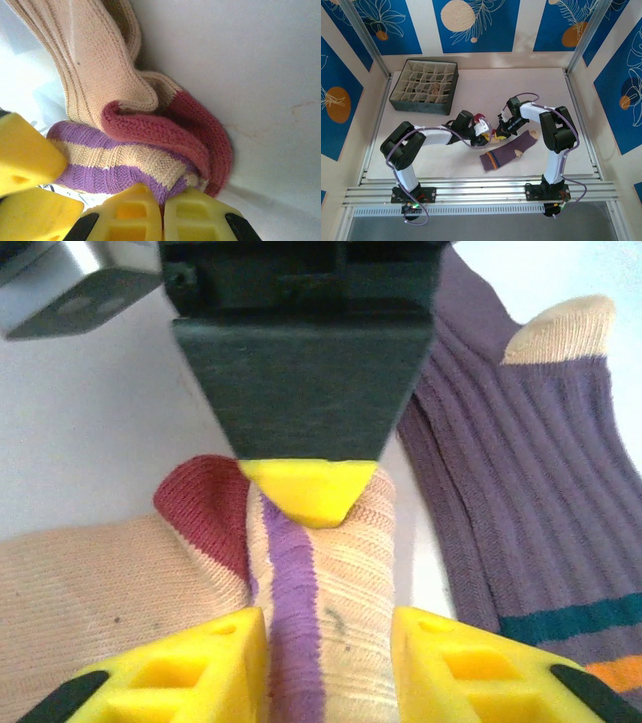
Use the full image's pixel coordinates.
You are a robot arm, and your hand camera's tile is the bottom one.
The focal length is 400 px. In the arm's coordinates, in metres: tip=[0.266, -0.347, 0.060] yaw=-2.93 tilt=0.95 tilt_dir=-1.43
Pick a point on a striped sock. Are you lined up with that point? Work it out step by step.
Striped sock: pixel (331, 563)
Where the gripper would land if lowered vertically: (326, 631)
Offset right in the image ~ 0.002 m
Offset up in the image ~ 0.020 m
Image right, in the arm's axes = (cos(yaw), sin(yaw)) = (cos(-2.93), sin(-2.93)) = (-0.978, -0.210)
Image up, in the arm's axes = (-sin(yaw), cos(yaw)) = (0.210, -0.978)
Move = offset right * image right + offset up * image up = 0.002 * (-0.978, -0.210) + 0.020 * (0.210, -0.978) = (0.002, -0.020) m
Goal = tip + move = (0.266, -0.347) + (0.002, -0.020) = (0.268, -0.367) m
Distance to move = sqrt(0.002**2 + (-0.020)**2) = 0.02010 m
Lined up (within 0.02 m)? 0.02010 >= 0.02, so no
